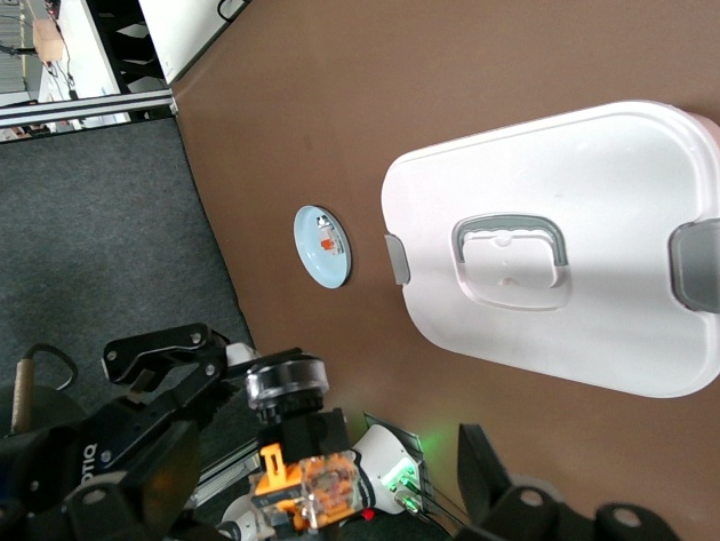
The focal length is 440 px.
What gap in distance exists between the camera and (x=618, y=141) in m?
0.31

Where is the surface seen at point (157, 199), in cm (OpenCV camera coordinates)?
(-63.6, -22.2, 138.6)

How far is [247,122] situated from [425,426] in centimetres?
78.7

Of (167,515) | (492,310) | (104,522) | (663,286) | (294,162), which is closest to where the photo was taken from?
(104,522)

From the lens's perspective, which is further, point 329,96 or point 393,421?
point 393,421

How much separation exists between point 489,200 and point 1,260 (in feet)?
4.32

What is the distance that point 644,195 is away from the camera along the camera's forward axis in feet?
1.02

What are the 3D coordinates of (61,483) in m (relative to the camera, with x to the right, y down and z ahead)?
(-0.183, 0.130, 0.269)

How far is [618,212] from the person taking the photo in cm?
32.7

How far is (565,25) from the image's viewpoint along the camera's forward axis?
45.2cm

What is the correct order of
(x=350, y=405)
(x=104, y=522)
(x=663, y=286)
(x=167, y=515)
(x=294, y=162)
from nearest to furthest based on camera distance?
(x=104, y=522)
(x=167, y=515)
(x=663, y=286)
(x=294, y=162)
(x=350, y=405)

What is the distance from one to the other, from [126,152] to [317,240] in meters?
0.78

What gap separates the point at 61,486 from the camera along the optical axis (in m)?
0.27

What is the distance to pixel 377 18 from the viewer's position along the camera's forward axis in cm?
63.6

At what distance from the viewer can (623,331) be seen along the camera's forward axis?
0.36m

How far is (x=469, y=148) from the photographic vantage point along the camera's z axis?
1.339 feet

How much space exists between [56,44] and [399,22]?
7.925ft

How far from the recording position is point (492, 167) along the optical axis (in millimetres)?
397

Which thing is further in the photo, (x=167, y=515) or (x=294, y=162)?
(x=294, y=162)

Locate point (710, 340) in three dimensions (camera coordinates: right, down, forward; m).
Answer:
(0.249, 0.050, 0.310)

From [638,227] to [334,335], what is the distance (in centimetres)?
81.8

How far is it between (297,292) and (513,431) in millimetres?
627

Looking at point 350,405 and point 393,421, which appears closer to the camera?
point 393,421
